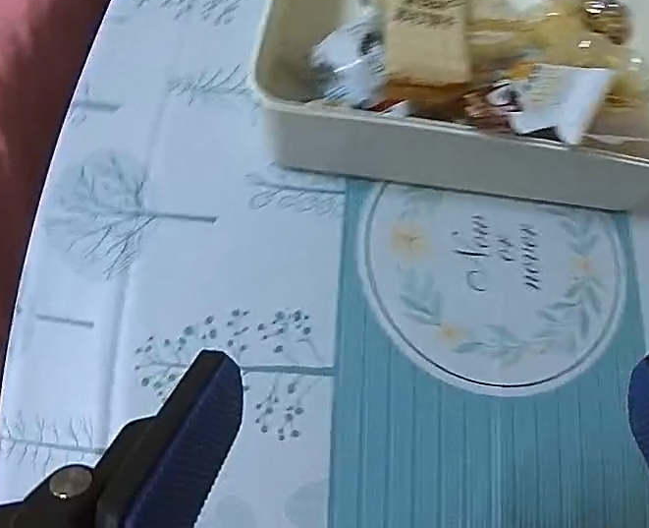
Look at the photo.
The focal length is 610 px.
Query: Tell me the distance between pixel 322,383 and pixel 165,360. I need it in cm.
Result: approx. 9.9 cm
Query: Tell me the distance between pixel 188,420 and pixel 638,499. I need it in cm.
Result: approx. 36.9 cm
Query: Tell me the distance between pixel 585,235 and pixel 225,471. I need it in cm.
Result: approx. 30.3 cm
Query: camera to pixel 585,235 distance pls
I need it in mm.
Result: approx. 422 mm
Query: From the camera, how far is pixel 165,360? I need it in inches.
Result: approx. 14.5 in
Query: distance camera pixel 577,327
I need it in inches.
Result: approx. 15.5 in
